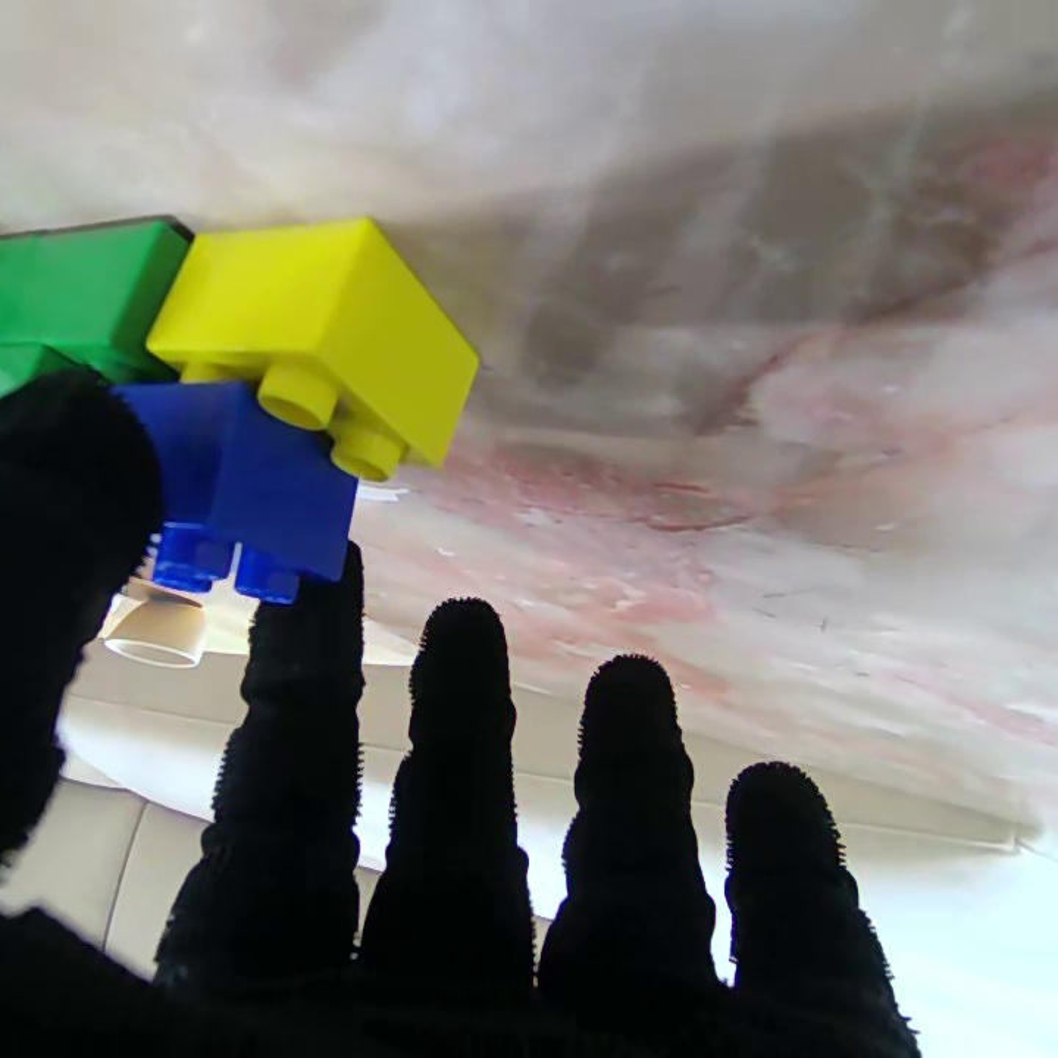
- If this photo were cut into a left photo and a right photo, which one, left or right, would the blue brick at pixel [238, 470] mostly fit into? Format: JSON
- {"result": "left"}
- Suppose the green brick at pixel [47, 287] is pushed on its left side, camera view. Does it slide toward the yellow brick at pixel [319, 331]? Format: JSON
- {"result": "yes"}
- If the hand sits mid-frame, which side of it, right or left, has less room to spare because of the blue brick at pixel [238, 470]? Format: JSON
- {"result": "left"}
- Suppose the picture is reflected across a vertical line. Would the yellow brick at pixel [319, 331] then sit to the right or left of the green brick at pixel [47, 287]? Format: JSON
- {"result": "left"}
